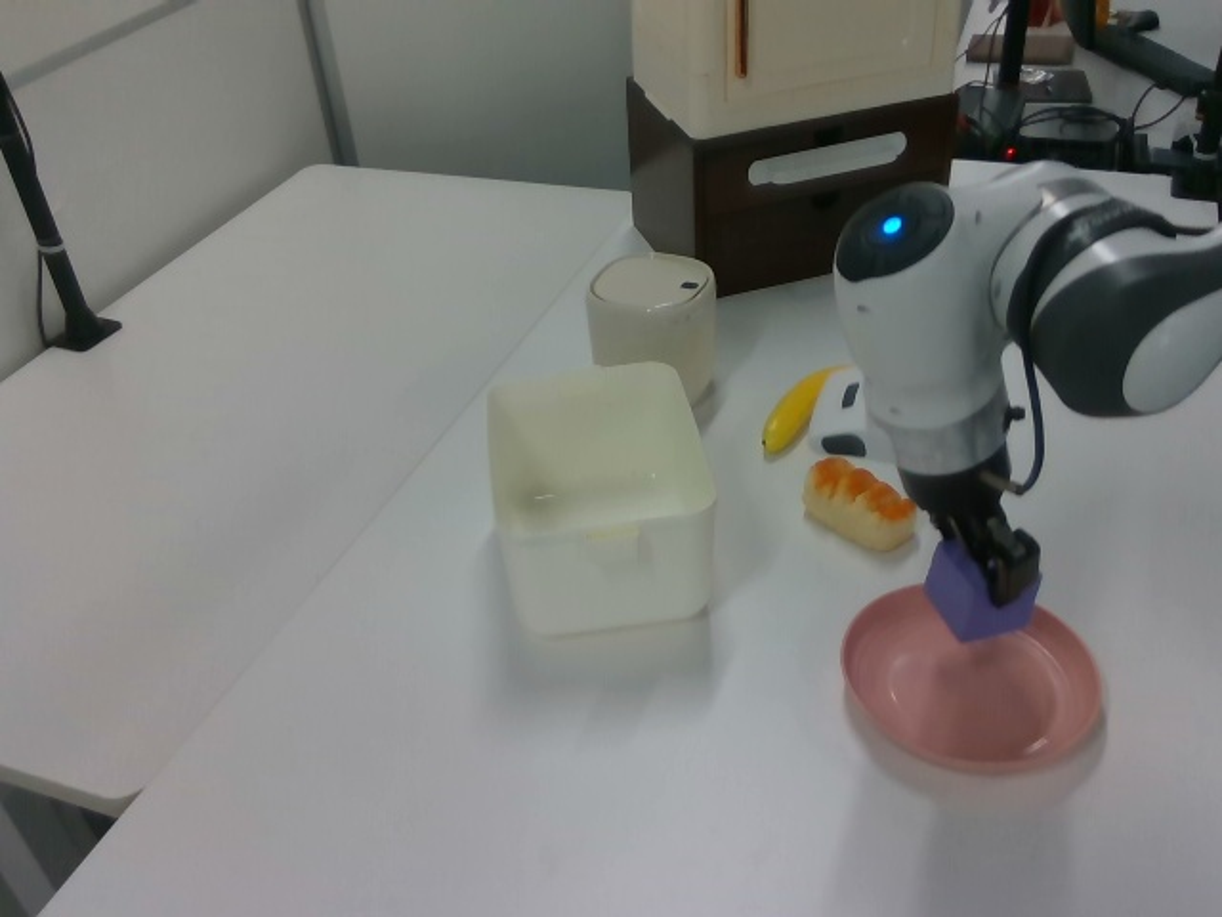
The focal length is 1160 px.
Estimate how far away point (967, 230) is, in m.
0.652
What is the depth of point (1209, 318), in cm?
60.5
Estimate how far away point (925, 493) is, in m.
0.791
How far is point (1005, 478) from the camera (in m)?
0.789
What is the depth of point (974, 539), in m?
0.829
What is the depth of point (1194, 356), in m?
0.611
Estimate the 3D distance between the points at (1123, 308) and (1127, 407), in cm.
5.9
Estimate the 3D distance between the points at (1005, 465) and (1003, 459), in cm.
0.7
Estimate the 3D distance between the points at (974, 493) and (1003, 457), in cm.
3.1
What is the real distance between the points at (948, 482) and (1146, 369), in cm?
18.2
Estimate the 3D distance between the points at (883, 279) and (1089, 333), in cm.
11.2
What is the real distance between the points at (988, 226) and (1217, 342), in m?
0.136
